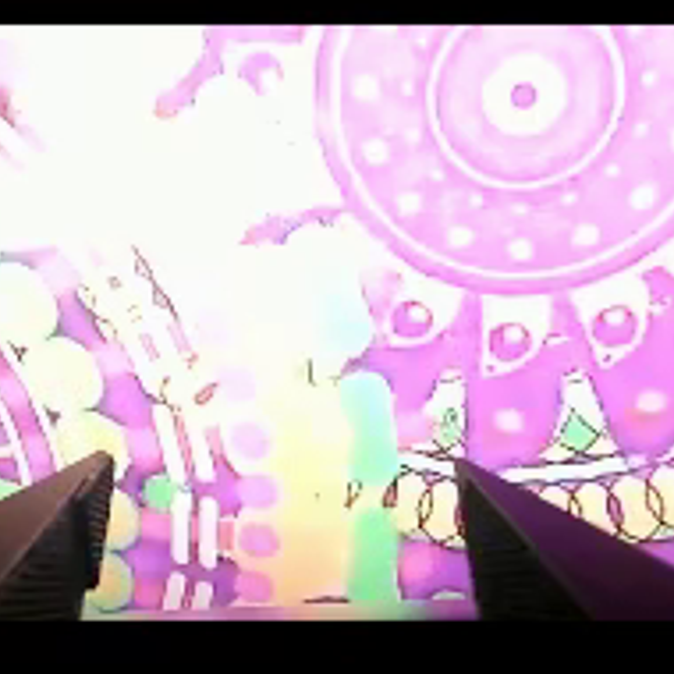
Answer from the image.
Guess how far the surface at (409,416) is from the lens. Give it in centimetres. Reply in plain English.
Relative to the camera, the surface at (409,416) sits at a depth of 34.0 centimetres.
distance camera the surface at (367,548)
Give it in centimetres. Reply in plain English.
The surface at (367,548) appears at a camera distance of 36.6 centimetres.
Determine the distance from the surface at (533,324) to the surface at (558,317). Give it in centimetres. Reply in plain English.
The 3D distance between the surface at (533,324) and the surface at (558,317) comes to 0.9 centimetres.
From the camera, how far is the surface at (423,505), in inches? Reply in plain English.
Seen from the camera, the surface at (423,505) lies at a depth of 14.0 inches.
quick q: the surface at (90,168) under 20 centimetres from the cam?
No.
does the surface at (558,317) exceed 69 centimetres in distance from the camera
No.
